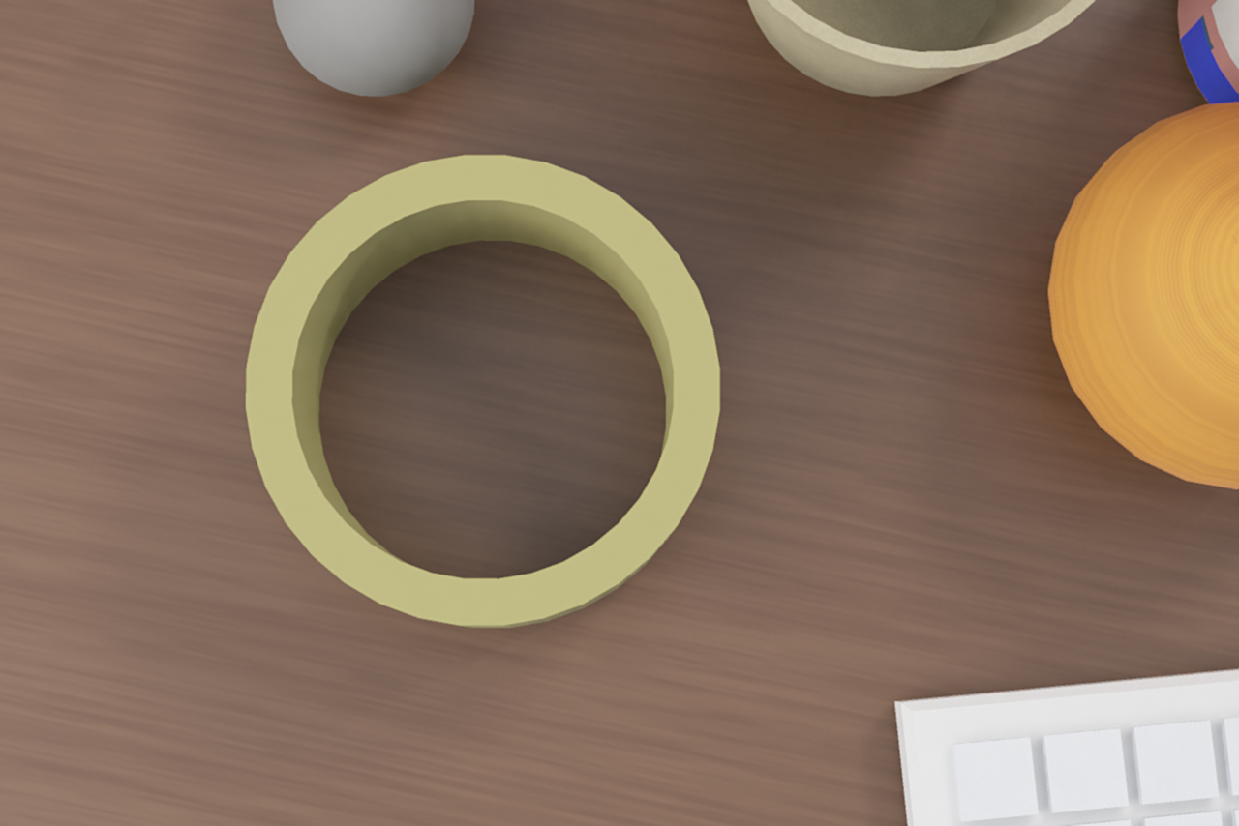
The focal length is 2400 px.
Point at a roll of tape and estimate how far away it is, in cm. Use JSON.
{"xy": [412, 231], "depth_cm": 49.9}
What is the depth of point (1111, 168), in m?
0.485
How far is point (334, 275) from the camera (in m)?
0.482
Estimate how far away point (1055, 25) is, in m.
0.454
